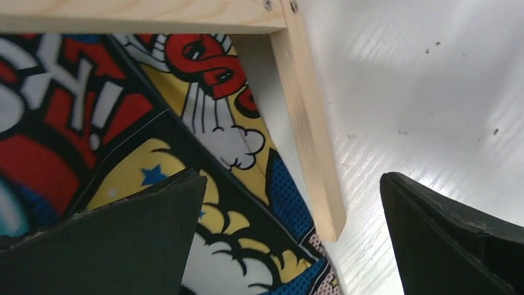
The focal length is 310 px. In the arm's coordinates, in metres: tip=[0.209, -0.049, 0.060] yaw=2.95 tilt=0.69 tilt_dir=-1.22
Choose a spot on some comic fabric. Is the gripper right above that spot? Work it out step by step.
Comic fabric: at (102, 110)
Where the gripper would land: (312, 156)
Offset right in the picture: about -0.083 m
Offset up in the picture: about 0.030 m
Picture right, in the arm's axes = (cos(yaw), sin(yaw)) = (cos(2.95), sin(2.95)) = (-0.982, 0.190)
Picture up, in the arm's axes = (-sin(yaw), cos(yaw)) = (-0.190, -0.982)
Move = offset right * picture right + offset up * picture up = -0.083 * (-0.982, 0.190) + 0.030 * (-0.190, -0.982) = (0.076, -0.045) m
Goal = tip + move = (0.209, -0.049) + (0.076, -0.045) = (0.285, -0.094) m
Distance to move = sqrt(0.076^2 + (-0.045)^2) = 0.088 m
Lined up (within 0.02 m)? 0.088 >= 0.02, so no
